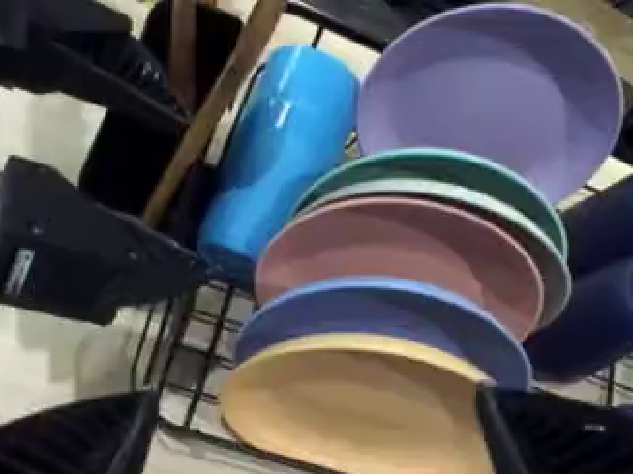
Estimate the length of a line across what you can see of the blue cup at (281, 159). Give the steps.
Actual size ≈ 16.0 cm
Opposite edges: (233, 278), (325, 54)
Size in pixels = sqrt((325 - 233)^2 + (278 - 54)^2) = 242 px
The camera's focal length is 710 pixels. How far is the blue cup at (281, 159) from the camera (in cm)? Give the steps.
Distance from the camera = focal length * actual size / size in pixels = 710 * 16.0 / 242 = 46.9 cm
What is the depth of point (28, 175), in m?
0.279
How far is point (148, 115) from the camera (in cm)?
34.5
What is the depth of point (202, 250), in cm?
45.4
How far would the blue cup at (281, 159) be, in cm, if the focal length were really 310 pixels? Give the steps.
Distance from the camera = focal length * actual size / size in pixels = 310 * 16.0 / 242 = 20.5 cm
